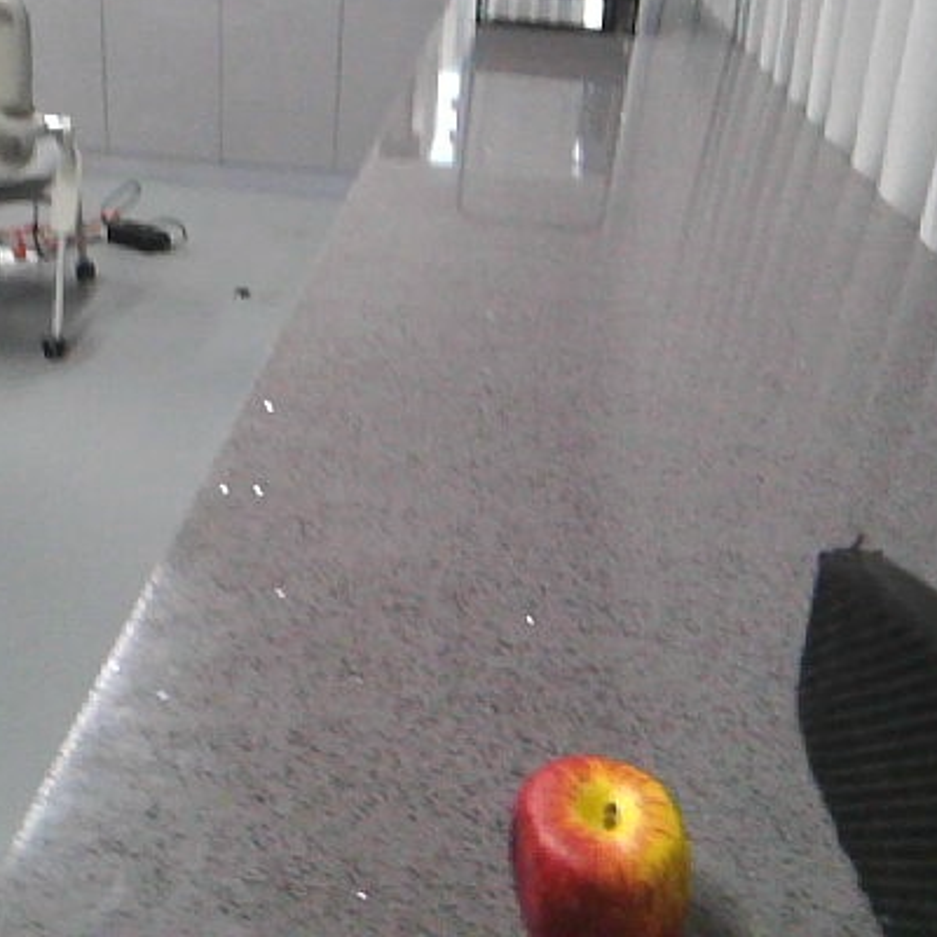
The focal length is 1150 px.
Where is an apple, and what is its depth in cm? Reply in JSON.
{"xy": [600, 853], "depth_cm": 42.4}
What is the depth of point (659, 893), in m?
0.421
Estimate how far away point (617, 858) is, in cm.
42.3
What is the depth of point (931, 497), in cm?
79.7
